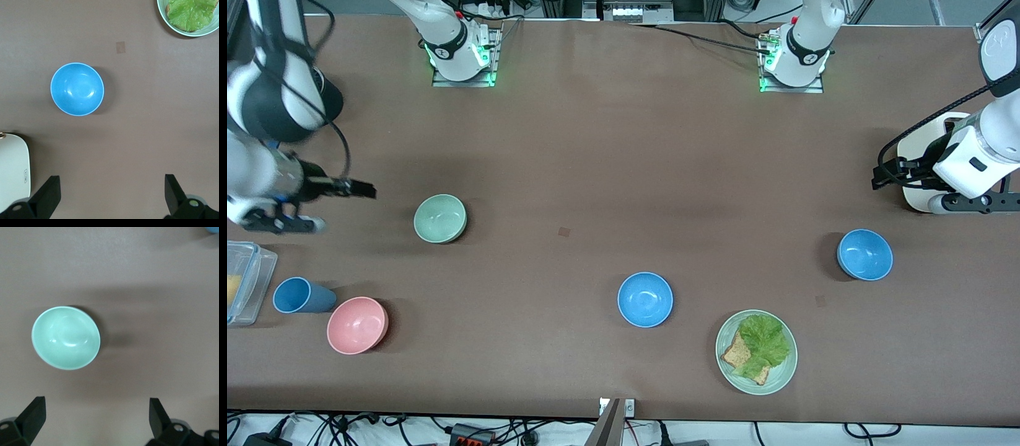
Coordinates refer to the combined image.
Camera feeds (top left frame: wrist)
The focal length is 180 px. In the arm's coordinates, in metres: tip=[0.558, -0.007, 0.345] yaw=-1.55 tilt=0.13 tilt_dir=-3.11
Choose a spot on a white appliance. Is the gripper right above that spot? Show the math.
White appliance: pixel (2, 171)
Where the gripper would land: (120, 106)
Offset right in the image ≈ -0.281 m
Offset up in the image ≈ -0.127 m
Image right, in the arm's axes = (cos(yaw), sin(yaw)) = (cos(-1.55), sin(-1.55)) = (0.021, -1.000)
Image up, in the arm's axes = (-sin(yaw), cos(yaw)) = (1.000, 0.021)
Move = offset right · image right + offset up · image up = -0.281 · (0.021, -1.000) + (-0.127) · (1.000, 0.021) = (-0.133, 0.278) m
Goal = tip + move = (0.558, -0.007) + (-0.133, 0.278) = (0.425, 0.271) m
Distance to move = √((-0.133)² + 0.278²) = 0.308 m
Lined up (within 0.02 m)? 0.308 ≥ 0.02, so no
